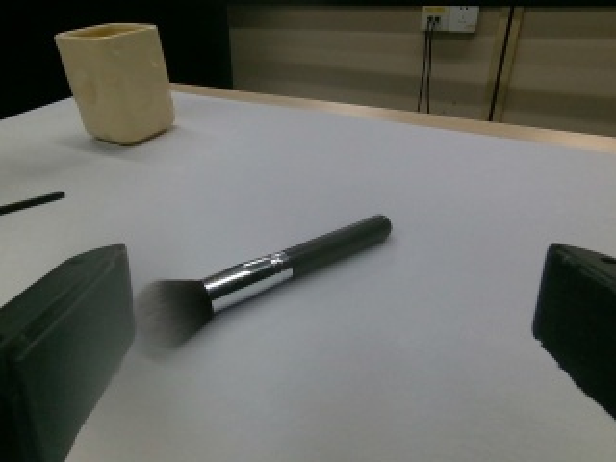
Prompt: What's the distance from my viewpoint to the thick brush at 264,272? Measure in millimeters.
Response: about 236 millimeters

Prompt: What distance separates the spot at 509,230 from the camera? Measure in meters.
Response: about 0.284 meters

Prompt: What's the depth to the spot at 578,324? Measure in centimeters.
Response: about 7.9 centimeters

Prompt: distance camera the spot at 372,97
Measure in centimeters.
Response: about 156.6 centimeters

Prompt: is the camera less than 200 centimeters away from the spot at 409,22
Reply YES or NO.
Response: YES

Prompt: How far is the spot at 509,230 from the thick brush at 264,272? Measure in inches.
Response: about 6.6 inches

